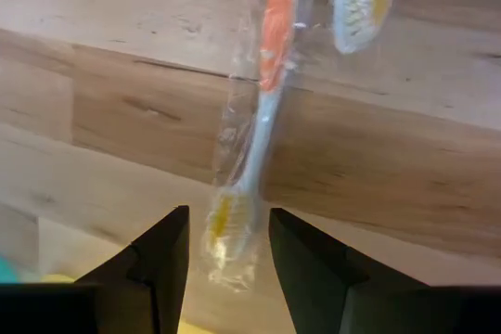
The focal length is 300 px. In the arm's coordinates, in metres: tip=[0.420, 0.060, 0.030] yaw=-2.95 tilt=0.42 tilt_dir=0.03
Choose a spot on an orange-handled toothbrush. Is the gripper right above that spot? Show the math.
Orange-handled toothbrush: at (254, 148)
Going straight down, the gripper lands at: (246, 211)
Error right in the image ≈ 0.002 m
Error up in the image ≈ 0.025 m
Image right, in the arm's axes = (cos(yaw), sin(yaw)) = (cos(-2.95), sin(-2.95)) = (-0.982, -0.190)
Image up, in the arm's axes = (-sin(yaw), cos(yaw)) = (0.190, -0.982)
Move = error right × image right + error up × image up = 0.002 × (-0.982, -0.190) + 0.025 × (0.190, -0.982) = (0.003, -0.025) m
Goal = tip + move = (0.420, 0.060) + (0.003, -0.025) = (0.423, 0.035) m
Distance to move = √(0.003² + (-0.025)²) = 0.025 m
Lined up (within 0.02 m)? 0.025 ≥ 0.02, so no
